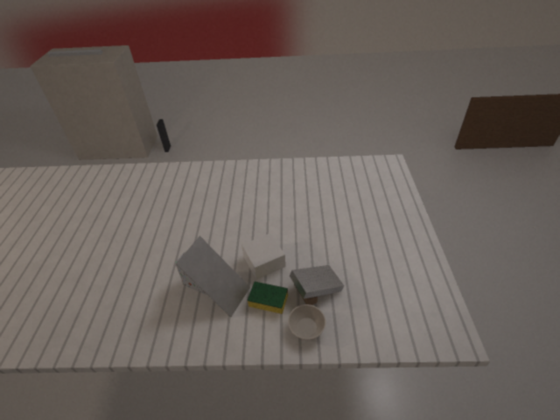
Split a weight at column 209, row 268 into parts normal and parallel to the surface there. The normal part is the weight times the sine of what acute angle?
41 deg
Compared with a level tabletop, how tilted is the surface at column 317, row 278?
22 deg
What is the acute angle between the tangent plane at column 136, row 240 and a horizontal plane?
0 deg
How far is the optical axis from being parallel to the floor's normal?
47 deg
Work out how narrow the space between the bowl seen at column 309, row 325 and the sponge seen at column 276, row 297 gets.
3.0 cm
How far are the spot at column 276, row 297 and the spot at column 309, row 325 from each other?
12.8 cm
